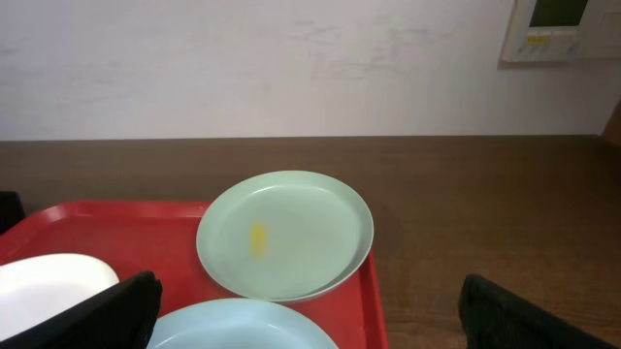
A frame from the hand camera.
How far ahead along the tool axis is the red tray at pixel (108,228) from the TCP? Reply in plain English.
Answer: Measured along the approach axis, the fingertips are short of the red tray at pixel (108,228) by 0.25 m.
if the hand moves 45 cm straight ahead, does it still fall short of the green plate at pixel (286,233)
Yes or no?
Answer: no
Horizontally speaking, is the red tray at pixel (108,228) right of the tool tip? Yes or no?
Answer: no
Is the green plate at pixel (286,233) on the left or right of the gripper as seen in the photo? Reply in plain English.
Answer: The side of the gripper that the green plate at pixel (286,233) is on is the left.
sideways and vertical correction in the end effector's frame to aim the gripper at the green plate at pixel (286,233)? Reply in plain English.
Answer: Aligning the claw with the green plate at pixel (286,233) in the tool frame takes 0.02 m left and 0.14 m down.
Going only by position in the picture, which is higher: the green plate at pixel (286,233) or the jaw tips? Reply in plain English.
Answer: The green plate at pixel (286,233) is higher in the picture.
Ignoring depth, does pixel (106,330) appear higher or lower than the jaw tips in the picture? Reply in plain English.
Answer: In the picture, pixel (106,330) appears lower than the jaw tips.
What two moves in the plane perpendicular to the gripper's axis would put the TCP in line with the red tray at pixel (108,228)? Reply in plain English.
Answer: To center the red tray at pixel (108,228) on the tool axis, the gripper moves 0.25 m left and 0.15 m down.
